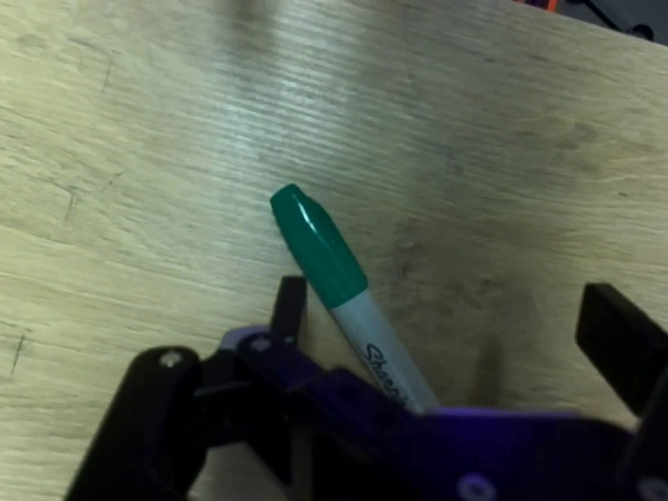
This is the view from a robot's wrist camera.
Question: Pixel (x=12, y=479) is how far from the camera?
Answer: 21.1 centimeters.

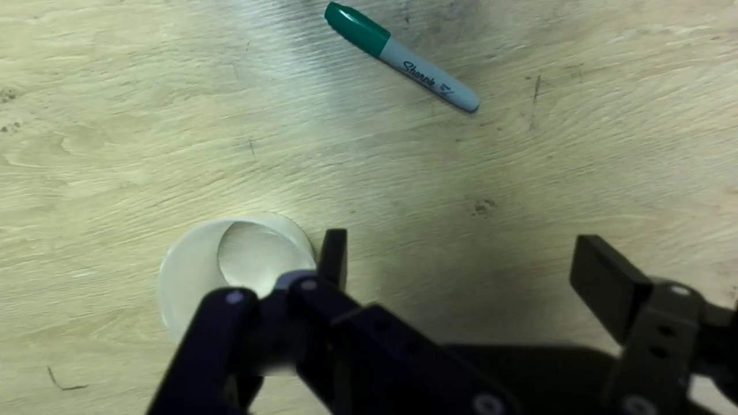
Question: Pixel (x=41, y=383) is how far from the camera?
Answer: 39.9 centimeters.

